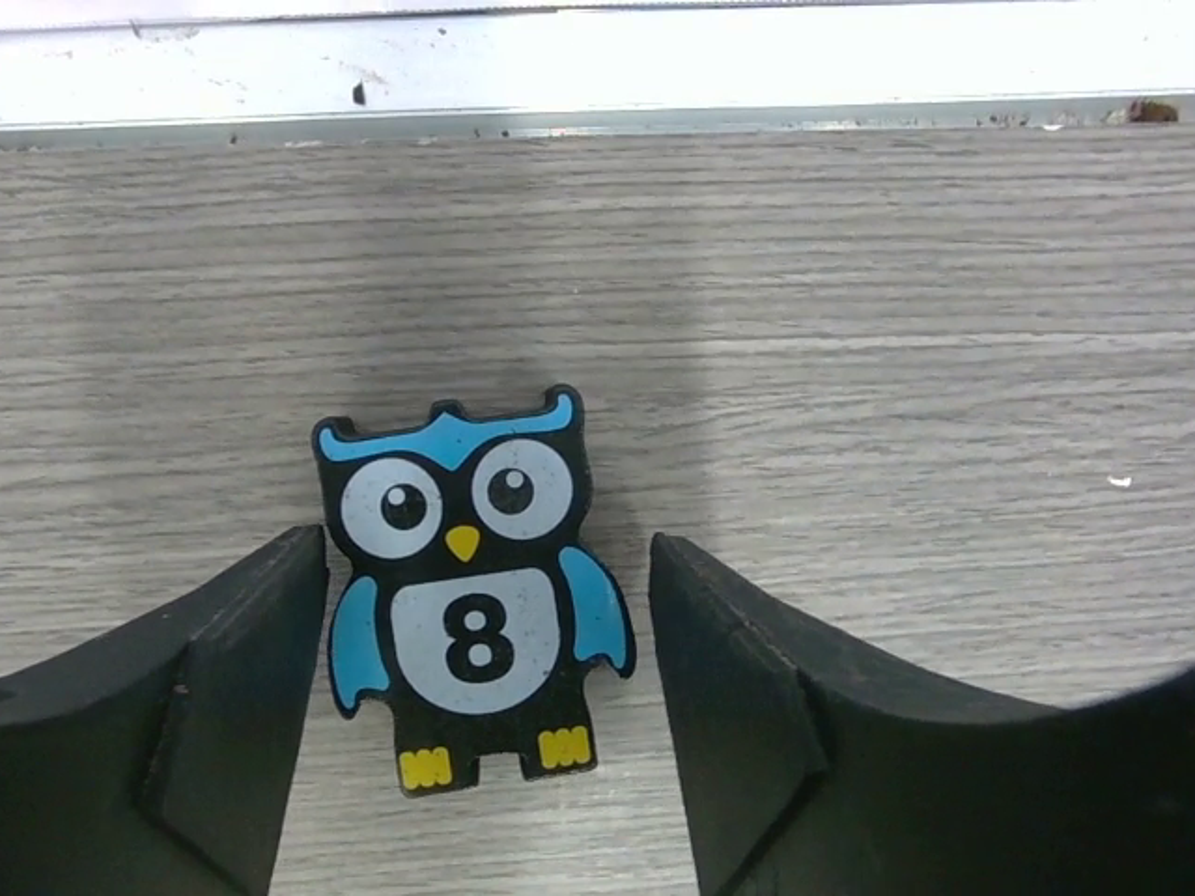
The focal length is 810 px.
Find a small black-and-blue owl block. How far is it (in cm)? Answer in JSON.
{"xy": [478, 616], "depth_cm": 14.0}
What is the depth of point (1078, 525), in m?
0.159
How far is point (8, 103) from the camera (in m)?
0.156
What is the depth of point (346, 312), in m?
0.155
